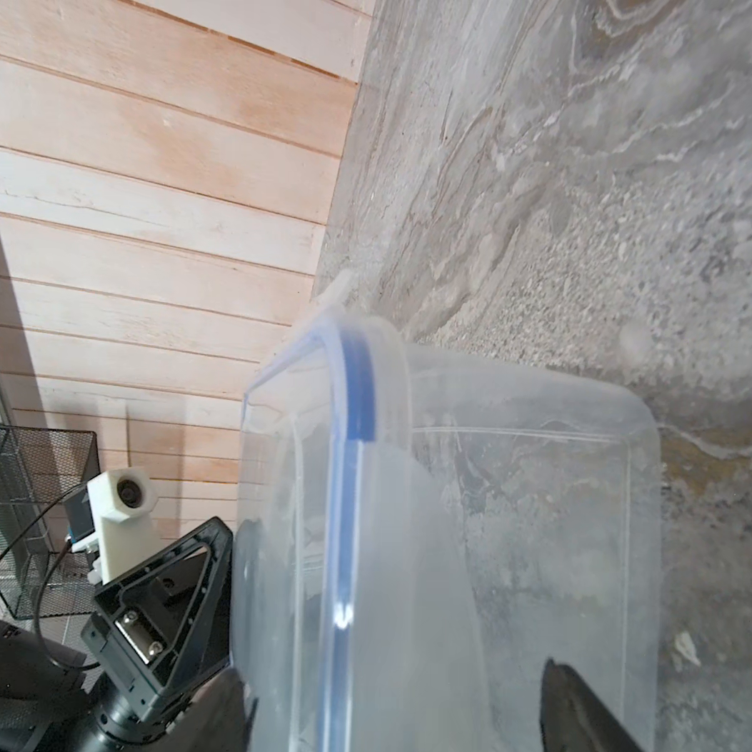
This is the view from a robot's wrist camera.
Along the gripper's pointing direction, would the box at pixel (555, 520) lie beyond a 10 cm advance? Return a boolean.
False
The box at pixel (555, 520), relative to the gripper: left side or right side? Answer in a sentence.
To reach the box at pixel (555, 520), the hand has to go right.
